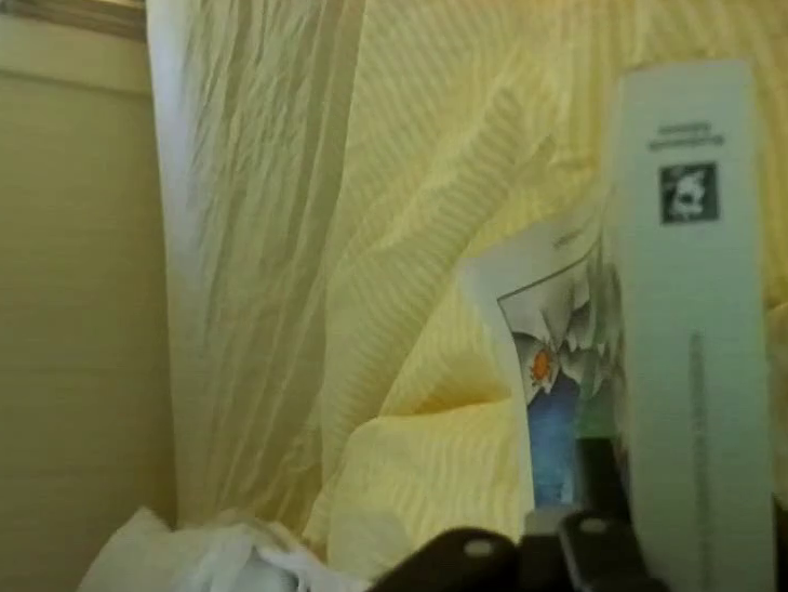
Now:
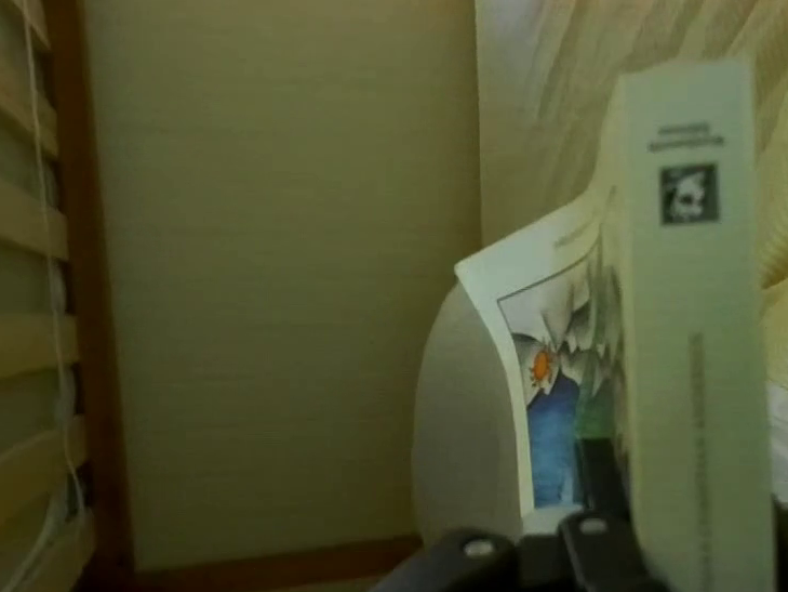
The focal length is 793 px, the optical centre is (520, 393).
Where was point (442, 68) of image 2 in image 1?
[132, 313]
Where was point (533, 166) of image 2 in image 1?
[203, 397]
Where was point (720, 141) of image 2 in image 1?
moved
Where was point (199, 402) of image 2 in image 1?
out of view
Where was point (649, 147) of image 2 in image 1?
moved
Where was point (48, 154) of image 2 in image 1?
out of view
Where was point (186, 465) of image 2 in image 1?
out of view
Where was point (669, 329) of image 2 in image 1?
moved
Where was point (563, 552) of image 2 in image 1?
on the gripper
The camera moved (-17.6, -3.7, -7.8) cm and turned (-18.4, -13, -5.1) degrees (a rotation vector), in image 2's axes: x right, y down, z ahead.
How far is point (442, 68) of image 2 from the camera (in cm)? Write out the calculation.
In image 1: (132, 313)
Lens distortion: small
Without the rotation = (132, 313) rotated by (18.4, 13, 5.1) degrees = (332, 27)
Disparity in x = 332 − 442 = -110 px
Pixels from centre = 332 − 520 = -188 px
Depth = (focal length × move right − pixels from centre × move ahead) ÷ disparity = (793 × (-17.6) − (-188) × (-7.8)) ÷ (-110) = (-13956.8 − 1466.4) ÷ (-110) = -15423.2 ÷ (-110) = 140.2 cm
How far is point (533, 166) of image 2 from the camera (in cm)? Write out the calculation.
In image 1: (203, 397)
Lens distortion: small
Without the rotation = (203, 397) rotated by (18.4, 13, 5.1) degrees = (399, 120)
Disparity in x = 399 − 533 = -134 px
Pixels from centre = 399 − 520 = -121 px
Depth = (focal length × move right − pixels from centre × move ahead) ÷ disparity = (793 × (-17.6) − (-121) × (-7.8)) ÷ (-134) = (-13956.8 − 943.8) ÷ (-134) = -14900.6 ÷ (-134) = 111.2 cm
